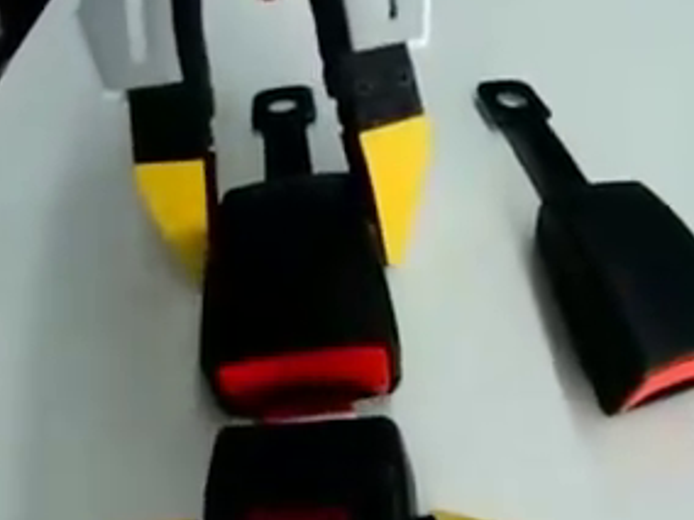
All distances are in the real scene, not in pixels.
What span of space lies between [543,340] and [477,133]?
0.097m

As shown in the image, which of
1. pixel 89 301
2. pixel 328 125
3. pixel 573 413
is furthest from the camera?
pixel 328 125

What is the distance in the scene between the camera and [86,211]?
0.196m

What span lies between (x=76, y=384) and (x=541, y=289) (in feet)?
0.514

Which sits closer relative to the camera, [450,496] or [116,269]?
[450,496]

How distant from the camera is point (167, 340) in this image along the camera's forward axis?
0.517 feet

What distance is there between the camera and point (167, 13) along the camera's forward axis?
124 millimetres

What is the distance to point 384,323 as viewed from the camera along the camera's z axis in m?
0.129

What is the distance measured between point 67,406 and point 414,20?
6.31 inches

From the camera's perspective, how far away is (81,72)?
0.882 feet

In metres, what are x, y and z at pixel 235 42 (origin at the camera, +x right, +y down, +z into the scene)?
(-0.060, -0.124, 0.268)

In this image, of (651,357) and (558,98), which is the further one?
(558,98)

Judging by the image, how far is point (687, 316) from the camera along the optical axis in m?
0.121

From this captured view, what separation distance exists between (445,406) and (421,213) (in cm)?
7.3

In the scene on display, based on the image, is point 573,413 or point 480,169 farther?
point 480,169

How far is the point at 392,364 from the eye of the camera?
128mm

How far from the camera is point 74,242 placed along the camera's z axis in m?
0.185

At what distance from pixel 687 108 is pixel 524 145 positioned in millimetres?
119

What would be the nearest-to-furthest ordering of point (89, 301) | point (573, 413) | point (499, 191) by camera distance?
point (573, 413), point (89, 301), point (499, 191)

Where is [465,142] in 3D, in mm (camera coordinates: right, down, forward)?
(50, -49, 206)

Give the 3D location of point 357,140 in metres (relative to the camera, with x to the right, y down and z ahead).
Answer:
(0.004, -0.035, 0.146)

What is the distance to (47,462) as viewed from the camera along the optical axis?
0.433 feet

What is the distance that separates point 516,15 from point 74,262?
0.275m
